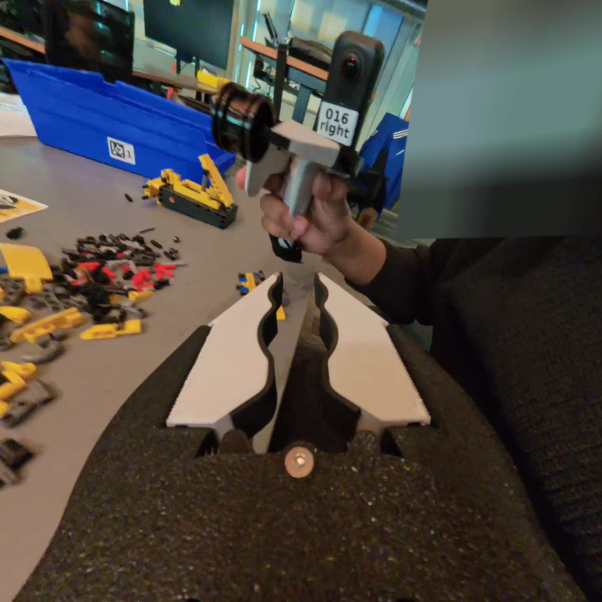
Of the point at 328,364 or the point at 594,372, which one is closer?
the point at 328,364

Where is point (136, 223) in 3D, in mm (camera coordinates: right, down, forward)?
(-220, -104, 337)

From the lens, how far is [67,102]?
1.256ft

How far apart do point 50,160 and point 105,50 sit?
73.41 inches

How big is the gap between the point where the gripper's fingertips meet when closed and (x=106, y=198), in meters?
0.367

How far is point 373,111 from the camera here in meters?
4.902

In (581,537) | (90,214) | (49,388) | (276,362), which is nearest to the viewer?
(581,537)

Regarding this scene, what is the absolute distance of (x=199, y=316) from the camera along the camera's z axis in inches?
9.79

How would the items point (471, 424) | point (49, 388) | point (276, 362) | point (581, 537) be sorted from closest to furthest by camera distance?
point (471, 424) < point (581, 537) < point (49, 388) < point (276, 362)

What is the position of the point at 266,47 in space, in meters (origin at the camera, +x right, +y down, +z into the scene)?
(-0.176, -1.286, 1.283)

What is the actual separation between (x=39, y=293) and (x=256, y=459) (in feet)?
0.862

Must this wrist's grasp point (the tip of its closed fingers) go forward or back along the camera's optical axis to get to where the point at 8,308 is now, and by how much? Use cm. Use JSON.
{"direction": "forward", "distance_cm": 3.5}

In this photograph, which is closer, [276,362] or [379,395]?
[379,395]

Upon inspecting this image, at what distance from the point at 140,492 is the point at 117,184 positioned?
1.607ft

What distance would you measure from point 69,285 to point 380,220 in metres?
3.663

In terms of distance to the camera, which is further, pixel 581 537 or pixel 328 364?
pixel 581 537

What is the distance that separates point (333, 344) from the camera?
9.9cm

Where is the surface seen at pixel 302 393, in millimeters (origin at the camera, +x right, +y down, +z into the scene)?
(1, 81, 222)

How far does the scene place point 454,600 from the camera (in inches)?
1.44

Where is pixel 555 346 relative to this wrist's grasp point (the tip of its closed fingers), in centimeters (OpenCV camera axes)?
(15.6, 4.2, 0.2)

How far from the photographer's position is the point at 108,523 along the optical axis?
4.4 centimetres

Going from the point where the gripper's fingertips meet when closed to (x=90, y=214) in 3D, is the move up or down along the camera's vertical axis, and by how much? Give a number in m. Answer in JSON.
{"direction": "up", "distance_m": 0.094}

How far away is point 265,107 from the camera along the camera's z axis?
0.402ft

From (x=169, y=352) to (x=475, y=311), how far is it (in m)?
0.261

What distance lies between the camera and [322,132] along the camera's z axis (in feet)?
0.865

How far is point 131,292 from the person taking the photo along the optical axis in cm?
23.5

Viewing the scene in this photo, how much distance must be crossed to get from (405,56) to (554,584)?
7.089 meters
